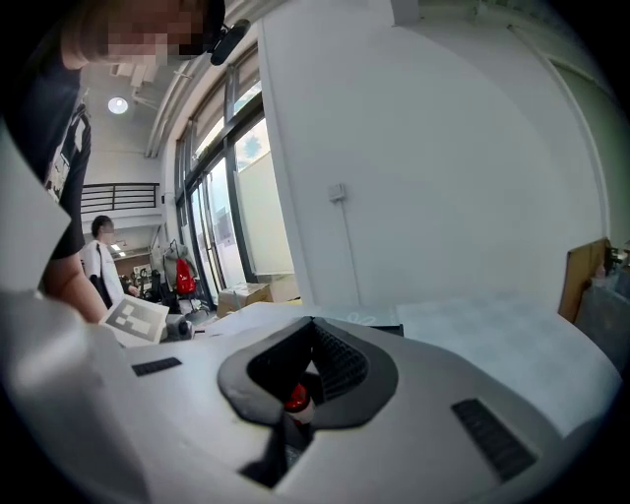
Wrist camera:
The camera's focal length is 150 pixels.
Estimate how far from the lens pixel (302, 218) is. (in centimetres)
In this image, the depth of pixel (302, 218) is roughly 87.6 cm.
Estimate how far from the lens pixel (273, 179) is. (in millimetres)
Pixel (273, 179) appears at a camera distance of 1364 mm.
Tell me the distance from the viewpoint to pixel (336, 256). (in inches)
The z-distance from the camera to pixel (336, 256) is 32.1 in.
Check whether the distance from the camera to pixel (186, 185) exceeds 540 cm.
no
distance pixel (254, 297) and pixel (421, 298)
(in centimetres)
The estimated distance from pixel (421, 298) to pixel (254, 297) is 116.6 cm.
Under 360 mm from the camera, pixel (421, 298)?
no
